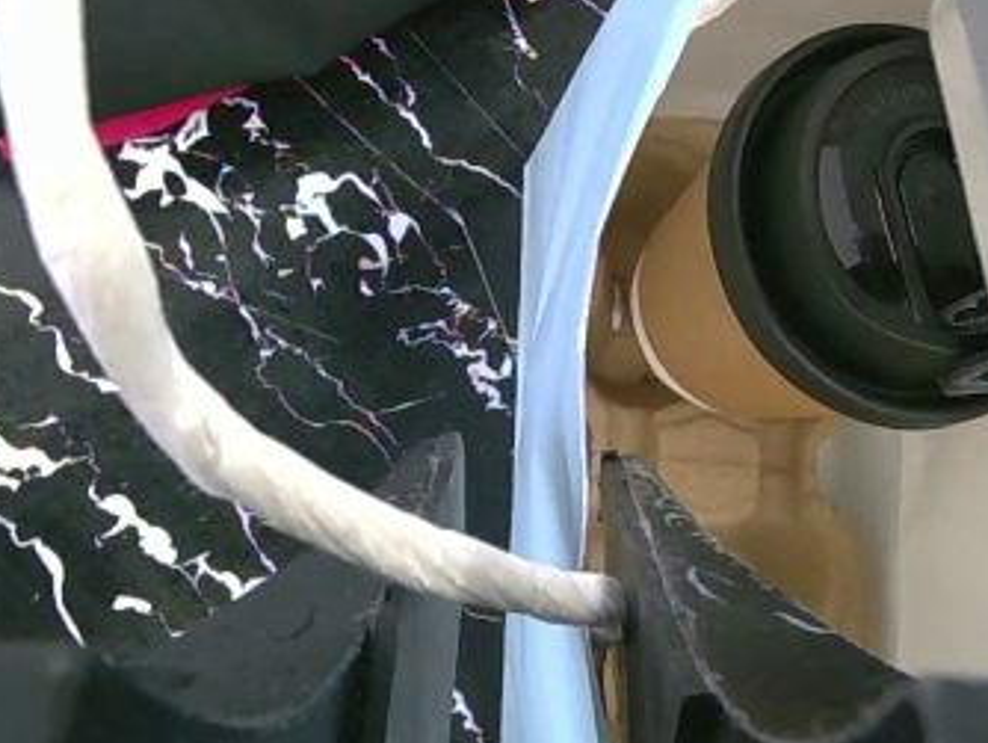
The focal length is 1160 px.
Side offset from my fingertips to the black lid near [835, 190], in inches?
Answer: Roughly 2.3 in right.
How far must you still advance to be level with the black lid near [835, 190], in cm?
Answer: Close to 9.4 cm.
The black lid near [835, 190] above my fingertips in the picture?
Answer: Yes.
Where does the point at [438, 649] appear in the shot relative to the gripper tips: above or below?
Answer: In the shot, the point at [438, 649] is below the gripper tips.
